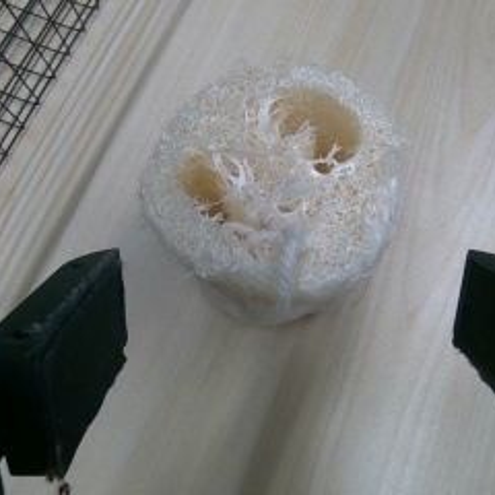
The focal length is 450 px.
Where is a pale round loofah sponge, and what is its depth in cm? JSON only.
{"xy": [269, 194], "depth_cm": 9.8}
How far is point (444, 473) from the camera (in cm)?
15.6
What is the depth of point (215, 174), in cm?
10.3
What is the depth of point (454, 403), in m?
0.16
